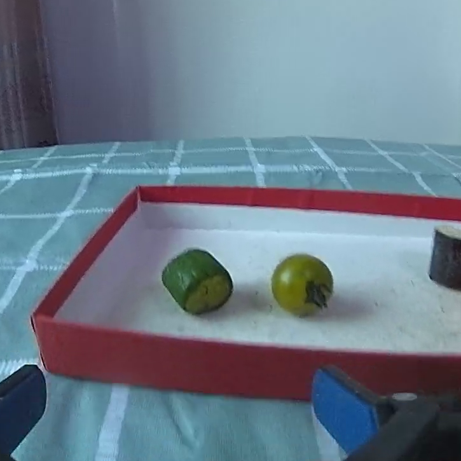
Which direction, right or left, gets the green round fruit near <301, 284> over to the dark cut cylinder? Right
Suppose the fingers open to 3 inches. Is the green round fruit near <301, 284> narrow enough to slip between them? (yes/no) Yes
